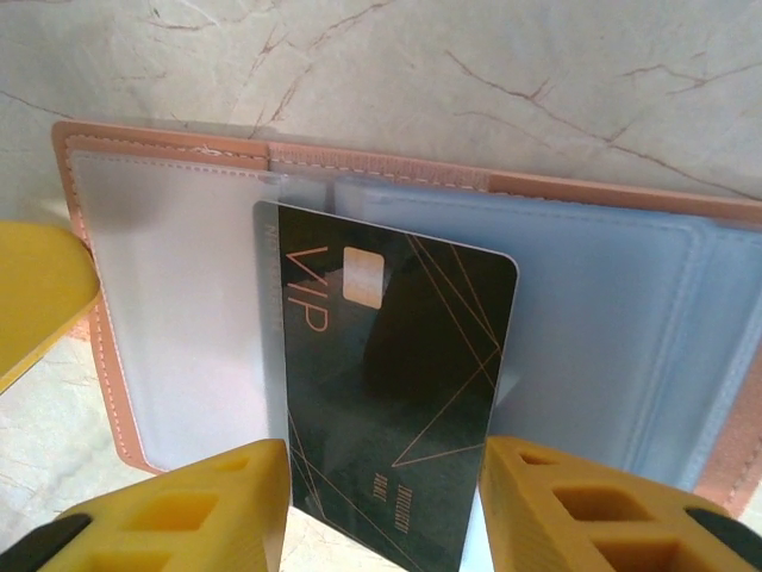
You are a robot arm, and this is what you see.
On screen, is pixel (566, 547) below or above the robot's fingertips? Below
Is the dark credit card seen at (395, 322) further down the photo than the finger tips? No
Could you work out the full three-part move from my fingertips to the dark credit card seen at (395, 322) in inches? Right 0.1 in, then up 1.1 in, then forward 0.4 in
